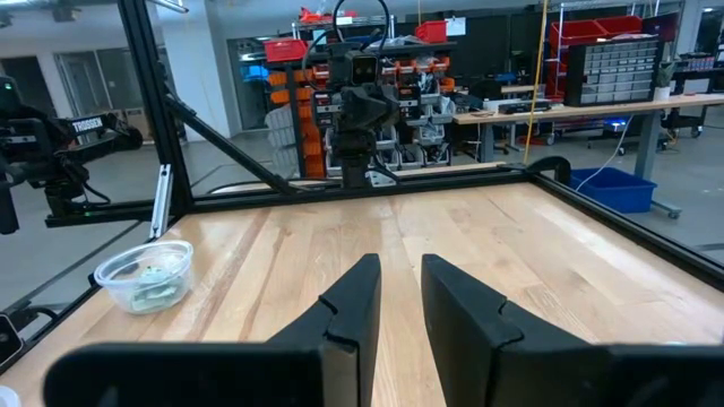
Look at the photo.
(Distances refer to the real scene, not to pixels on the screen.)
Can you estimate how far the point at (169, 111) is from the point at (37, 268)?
Approximately 2911 mm.
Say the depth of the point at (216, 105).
Approximately 5305 mm.
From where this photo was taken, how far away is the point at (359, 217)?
Approximately 656 mm.
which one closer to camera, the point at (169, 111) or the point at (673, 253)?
The point at (673, 253).
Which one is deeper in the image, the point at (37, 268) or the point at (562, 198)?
The point at (37, 268).
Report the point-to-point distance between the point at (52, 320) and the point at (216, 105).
Approximately 5443 mm.
